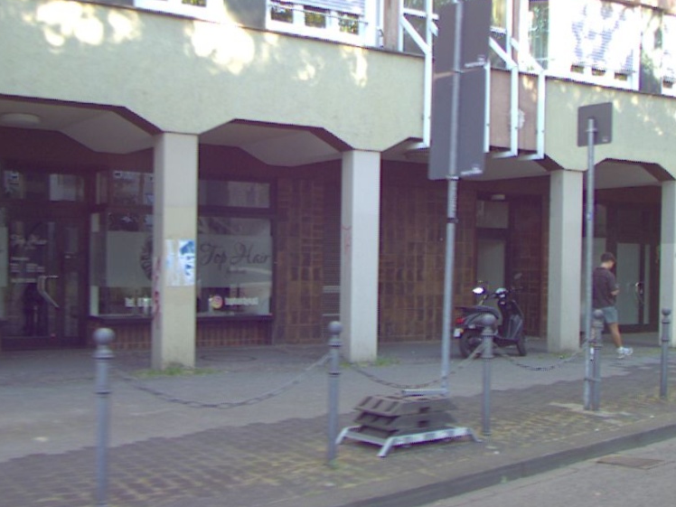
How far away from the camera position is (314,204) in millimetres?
16126

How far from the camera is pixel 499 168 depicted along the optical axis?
17521mm

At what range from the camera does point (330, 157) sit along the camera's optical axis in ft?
53.4

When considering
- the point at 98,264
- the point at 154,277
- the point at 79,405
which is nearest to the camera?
the point at 79,405

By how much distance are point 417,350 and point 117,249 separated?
17.3ft

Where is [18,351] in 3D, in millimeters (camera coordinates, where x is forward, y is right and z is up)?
(13095, -4864, -1421)

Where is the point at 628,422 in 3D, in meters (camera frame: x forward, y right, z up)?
(9.16, 2.78, -1.58)

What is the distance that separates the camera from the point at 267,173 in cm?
1547

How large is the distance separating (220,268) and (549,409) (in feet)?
22.8

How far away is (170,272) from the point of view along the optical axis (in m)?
11.7

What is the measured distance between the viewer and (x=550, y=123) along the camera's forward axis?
16032 millimetres

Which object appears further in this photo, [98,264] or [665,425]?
[98,264]

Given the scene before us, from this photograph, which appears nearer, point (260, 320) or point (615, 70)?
point (260, 320)

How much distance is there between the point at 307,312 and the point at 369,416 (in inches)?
337

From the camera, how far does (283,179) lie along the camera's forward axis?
1573cm

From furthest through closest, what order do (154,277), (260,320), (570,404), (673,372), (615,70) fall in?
(615,70)
(260,320)
(673,372)
(154,277)
(570,404)

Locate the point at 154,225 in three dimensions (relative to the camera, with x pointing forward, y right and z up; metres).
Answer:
(11.77, -2.45, 0.36)

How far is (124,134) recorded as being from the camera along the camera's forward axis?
12.5m

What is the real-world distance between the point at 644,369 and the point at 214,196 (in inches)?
323

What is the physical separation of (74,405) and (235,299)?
658cm

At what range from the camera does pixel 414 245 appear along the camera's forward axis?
17.4 meters

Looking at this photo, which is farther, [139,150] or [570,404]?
[139,150]

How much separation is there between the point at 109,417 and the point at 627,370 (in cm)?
823
